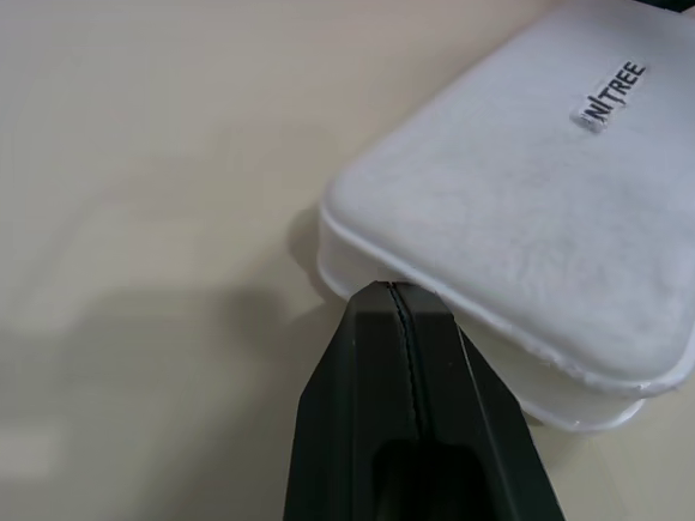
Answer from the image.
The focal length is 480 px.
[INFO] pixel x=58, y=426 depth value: 10.3cm
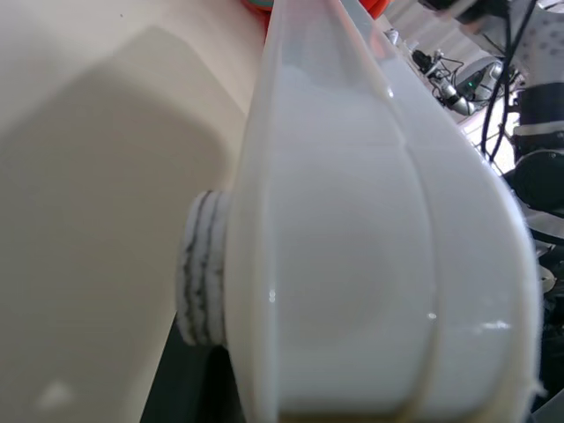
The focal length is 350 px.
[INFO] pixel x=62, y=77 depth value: 13.7cm
